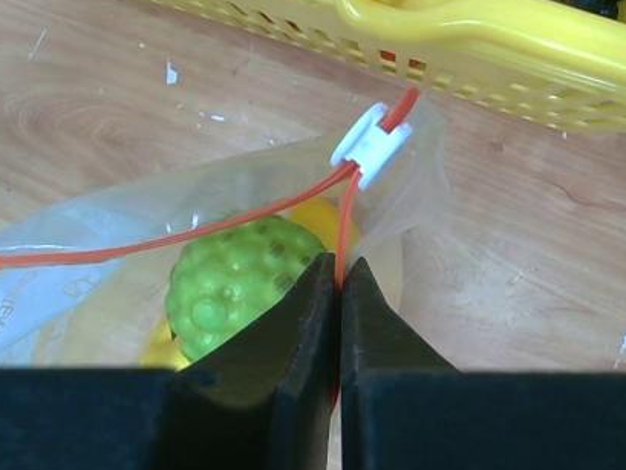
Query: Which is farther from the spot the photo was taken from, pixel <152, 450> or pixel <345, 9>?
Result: pixel <345, 9>
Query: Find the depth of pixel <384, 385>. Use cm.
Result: 3.4 cm
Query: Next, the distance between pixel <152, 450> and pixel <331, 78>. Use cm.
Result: 35.8 cm
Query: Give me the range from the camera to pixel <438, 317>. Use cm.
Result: 37.0 cm
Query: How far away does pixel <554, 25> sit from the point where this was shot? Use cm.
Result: 12.5 cm
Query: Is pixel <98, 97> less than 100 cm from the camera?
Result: yes
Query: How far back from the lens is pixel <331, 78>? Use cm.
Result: 37.3 cm
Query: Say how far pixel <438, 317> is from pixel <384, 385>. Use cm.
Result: 34.7 cm
